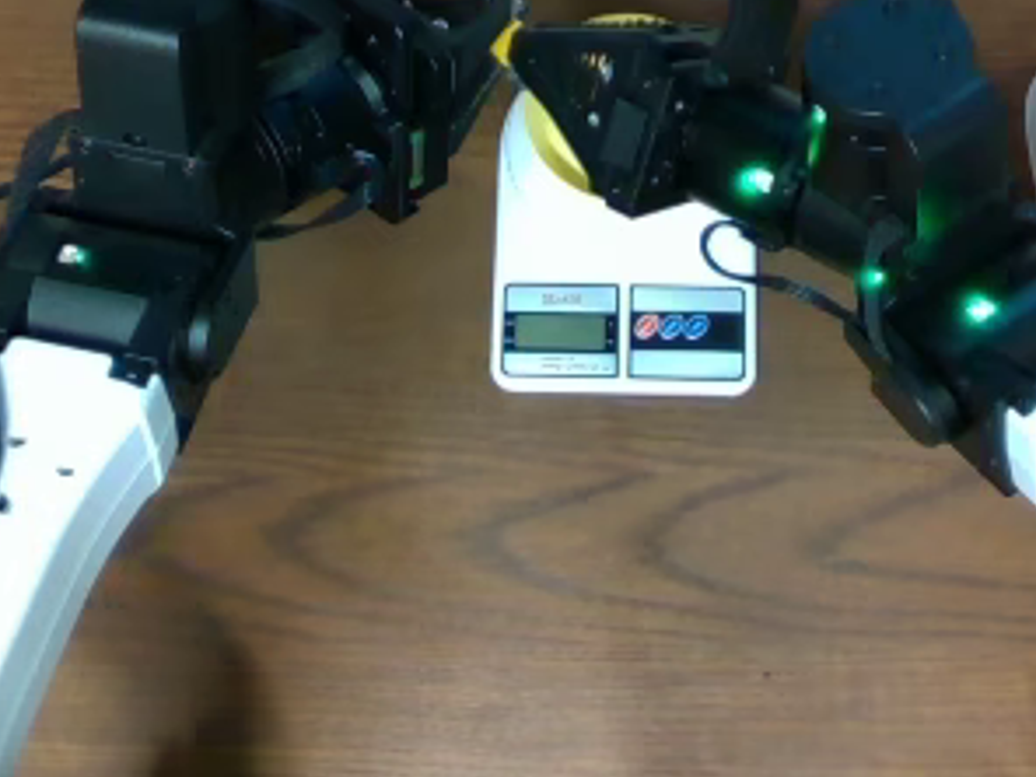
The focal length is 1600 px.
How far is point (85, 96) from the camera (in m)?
0.54
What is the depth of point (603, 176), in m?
0.65
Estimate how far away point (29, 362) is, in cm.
51.3
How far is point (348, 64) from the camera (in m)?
0.63
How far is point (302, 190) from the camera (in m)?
0.63
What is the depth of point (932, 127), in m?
0.52
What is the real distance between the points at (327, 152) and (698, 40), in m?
0.16
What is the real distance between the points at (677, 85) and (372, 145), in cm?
12.4
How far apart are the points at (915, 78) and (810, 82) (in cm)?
3.5
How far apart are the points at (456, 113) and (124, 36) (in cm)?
18.2
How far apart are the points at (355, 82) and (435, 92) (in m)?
0.04
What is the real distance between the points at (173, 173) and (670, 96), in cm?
19.2
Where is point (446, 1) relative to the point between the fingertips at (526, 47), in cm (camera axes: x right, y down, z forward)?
-3.5, -1.8, -1.5
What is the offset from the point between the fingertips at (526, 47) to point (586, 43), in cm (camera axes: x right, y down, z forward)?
2.5, 0.4, -3.7
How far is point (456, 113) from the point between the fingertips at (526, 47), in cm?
5.8
